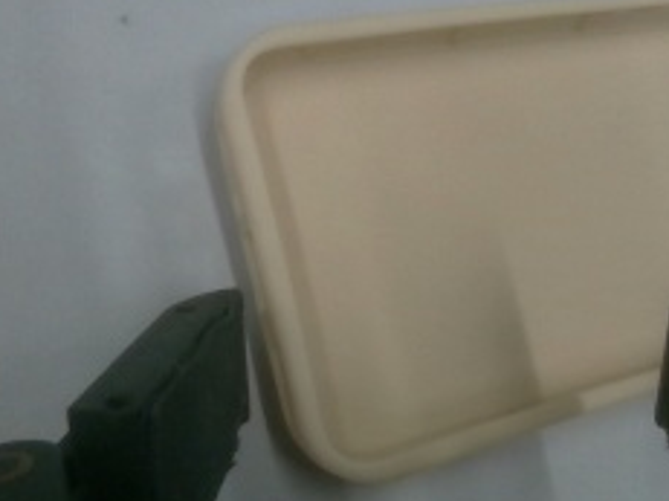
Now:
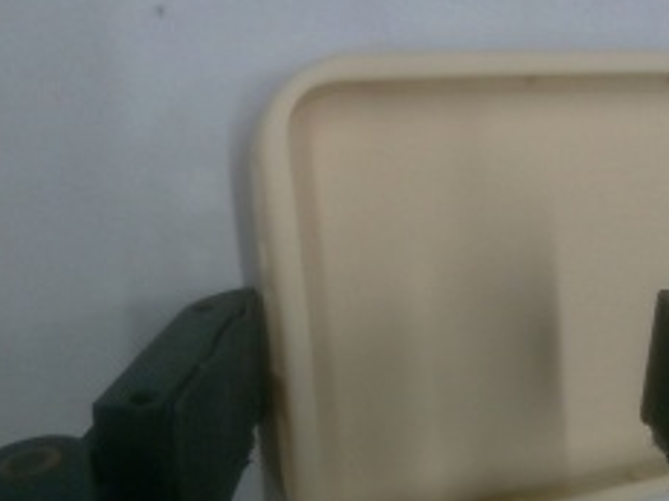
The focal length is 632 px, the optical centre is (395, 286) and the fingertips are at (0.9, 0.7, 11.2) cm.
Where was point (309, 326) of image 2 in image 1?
[293, 287]
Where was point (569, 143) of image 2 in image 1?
[496, 92]
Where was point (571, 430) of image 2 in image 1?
[537, 351]
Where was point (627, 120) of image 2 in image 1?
[545, 67]
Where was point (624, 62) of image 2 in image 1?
[532, 13]
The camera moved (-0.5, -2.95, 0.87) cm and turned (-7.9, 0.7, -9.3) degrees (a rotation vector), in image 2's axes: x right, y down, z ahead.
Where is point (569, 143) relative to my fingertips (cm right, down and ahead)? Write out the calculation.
Same point in image 1: (496, 92)
Lens distortion: small
With the camera's turn undone = (496, 92) rotated by (7.9, -0.7, 9.3) degrees = (532, 12)
Disparity in y = 12 - 143 = -131 px
Pixels from centre = 12 - 286 = -274 px
Depth = (focal length * move down - pixels from centre * move ahead) / disparity = (632 * (-2.95) - (-274) * 0.87) / (-131) = (-1864.4 - (-238.38)) / (-131) = -1626.02 / (-131) = 12.4 cm
Right of the camera = (x - centre x) * depth / focal length = (569 - 395) * 12.4 / 632 = 3.4 cm
Down from the camera = (y - centre y) * depth / focal length = (143 - 286) * 12.4 / 632 = -2.8 cm
Offset = (right, down, depth) - fingertips = (3.4, -2.8, 12.4) - (0.9, 0.7, 11.2) = (2.5, -3.5, 1.2) cm
Would closing now pinch that exact spot? no
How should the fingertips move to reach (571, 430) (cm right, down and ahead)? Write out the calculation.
Same point in image 1: (537, 351)
Lens distortion: small
With the camera's turn undone = (537, 351) rotated by (7.9, -0.7, 9.3) degrees = (523, 285)
Disparity in y = 285 - 430 = -145 px
Pixels from centre = 285 - 286 = -1 px
Depth = (focal length * move down - pixels from centre * move ahead) / disparity = (632 * (-2.95) - (-1) * 0.87) / (-145) = (-1864.4 - (-0.87)) / (-145) = -1863.53 / (-145) = 12.9 cm
Right of the camera = (x - centre x) * depth / focal length = (571 - 395) * 12.9 / 632 = 3.6 cm
Down from the camera = (y - centre y) * depth / focal length = (430 - 286) * 12.9 / 632 = 2.9 cm
Offset = (right, down, depth) - fingertips = (3.6, 2.9, 12.9) - (0.9, 0.7, 11.2) = (2.7, 2.2, 1.7) cm
Would closing now pinch that exact spot? no
